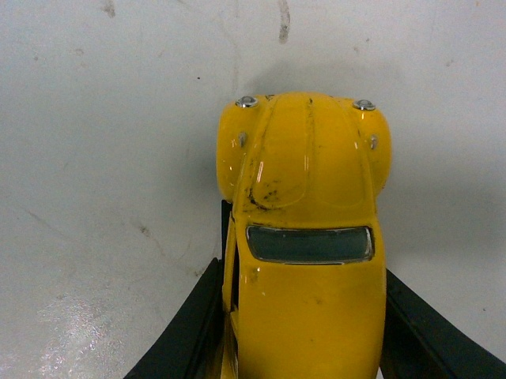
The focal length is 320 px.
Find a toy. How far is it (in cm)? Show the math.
Location: (303, 158)
Opposite edges: (227, 235), (380, 234)
Size in pixels = √((380 − 227)² + (235 − 234)²) = 153 px
Actual size ≈ 3.7 cm
Distance = focal length × actual size ÷ size in pixels = 320 × 3.7 ÷ 153 = 7.7 cm
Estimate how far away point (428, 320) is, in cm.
6.8
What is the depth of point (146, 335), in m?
0.11
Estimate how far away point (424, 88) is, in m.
0.11
